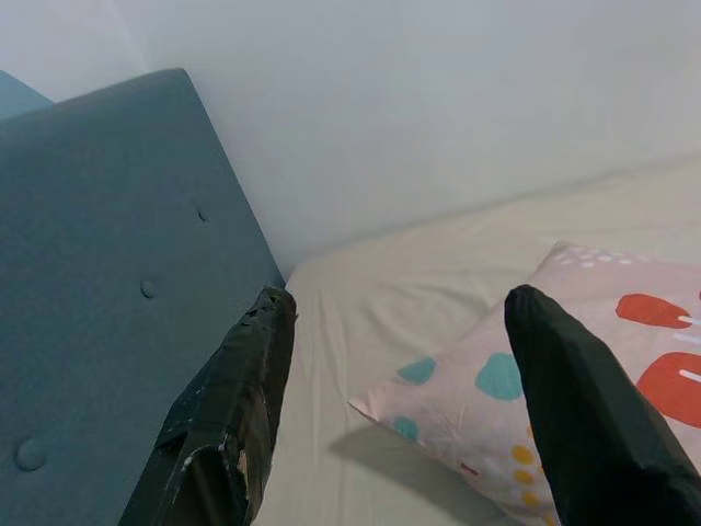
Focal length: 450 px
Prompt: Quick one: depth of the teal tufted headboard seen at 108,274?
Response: 45.8 centimeters

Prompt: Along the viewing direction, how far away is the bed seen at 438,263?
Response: 81.5 centimeters

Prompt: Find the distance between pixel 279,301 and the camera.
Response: 9.8 centimeters

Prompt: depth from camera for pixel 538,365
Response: 8.9 centimeters

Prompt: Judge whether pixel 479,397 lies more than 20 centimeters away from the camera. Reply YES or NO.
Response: YES

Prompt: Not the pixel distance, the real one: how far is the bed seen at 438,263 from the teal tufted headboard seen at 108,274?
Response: 54.1 centimeters

